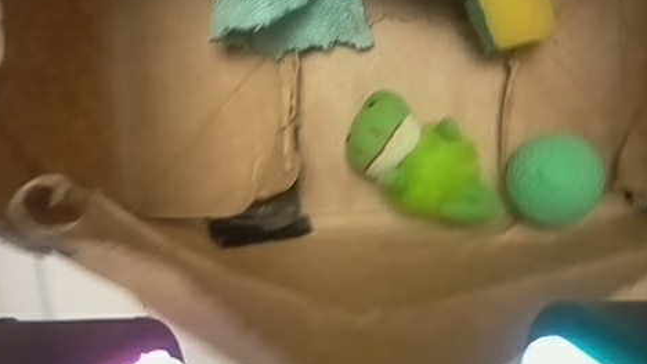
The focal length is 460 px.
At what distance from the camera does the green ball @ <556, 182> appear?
20.3 cm
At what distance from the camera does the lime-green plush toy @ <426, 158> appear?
21.1 cm
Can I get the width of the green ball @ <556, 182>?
4.4 cm
